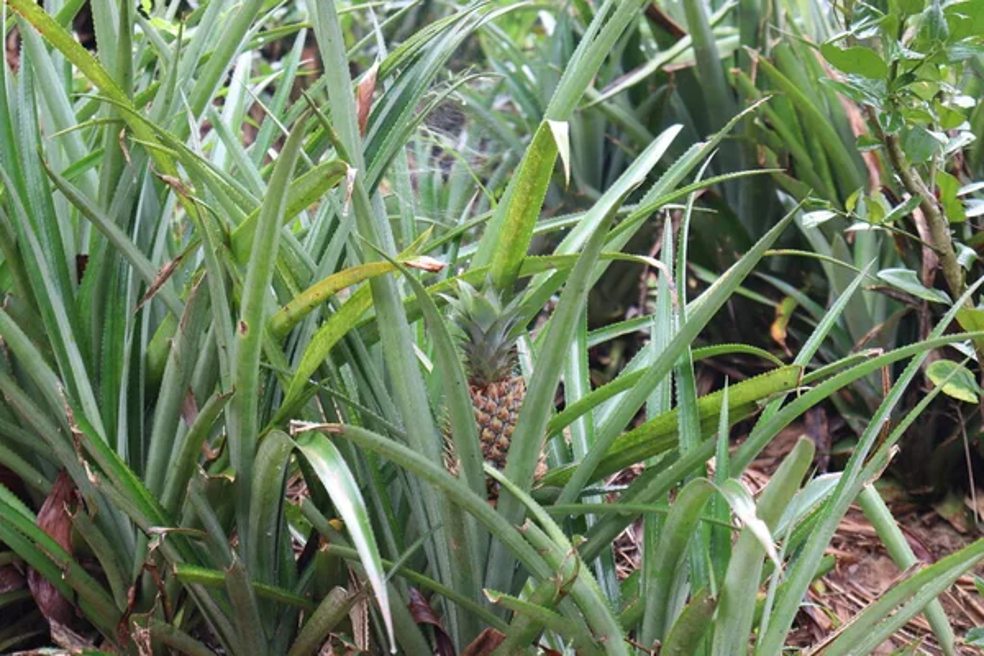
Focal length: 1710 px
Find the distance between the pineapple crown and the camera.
Its depth is about 6 ft.

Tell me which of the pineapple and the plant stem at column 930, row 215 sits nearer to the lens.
The pineapple is nearer the lens.

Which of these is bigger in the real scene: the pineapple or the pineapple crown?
Larger one: the pineapple.

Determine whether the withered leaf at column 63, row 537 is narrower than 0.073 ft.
no

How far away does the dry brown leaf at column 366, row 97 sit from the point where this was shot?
Its depth is about 6 ft.

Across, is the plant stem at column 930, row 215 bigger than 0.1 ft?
no

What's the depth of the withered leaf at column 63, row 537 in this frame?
Close to 6 ft.

